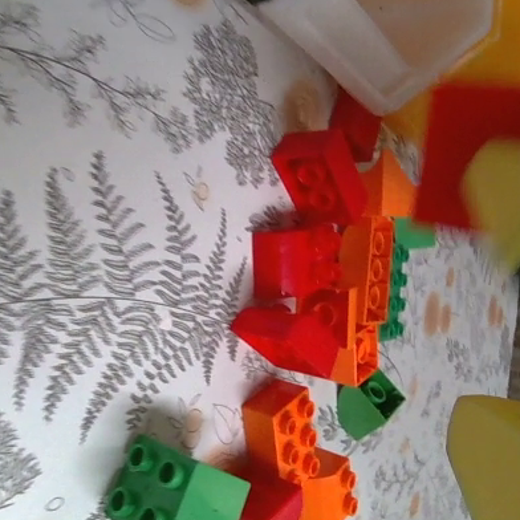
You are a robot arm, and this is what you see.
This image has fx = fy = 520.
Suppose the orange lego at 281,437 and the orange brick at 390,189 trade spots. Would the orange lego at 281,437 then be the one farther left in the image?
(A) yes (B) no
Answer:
B
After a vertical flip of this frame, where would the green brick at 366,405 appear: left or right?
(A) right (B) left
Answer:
A
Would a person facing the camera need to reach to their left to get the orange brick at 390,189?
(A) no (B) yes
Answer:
B
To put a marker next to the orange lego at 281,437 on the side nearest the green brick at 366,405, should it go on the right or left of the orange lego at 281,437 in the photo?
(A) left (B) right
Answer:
B
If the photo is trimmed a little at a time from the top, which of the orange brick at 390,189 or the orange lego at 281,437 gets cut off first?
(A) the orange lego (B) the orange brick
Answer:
B
